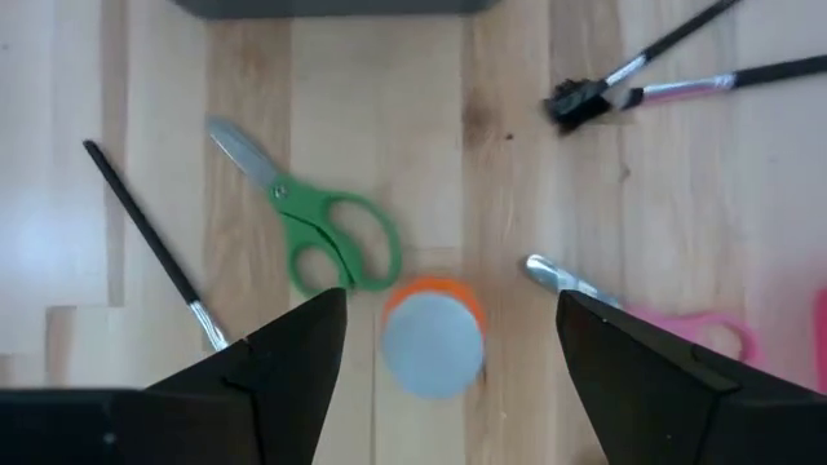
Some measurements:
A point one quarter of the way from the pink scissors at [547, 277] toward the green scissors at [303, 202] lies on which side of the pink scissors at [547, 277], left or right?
left
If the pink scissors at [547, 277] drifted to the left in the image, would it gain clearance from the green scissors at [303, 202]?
no
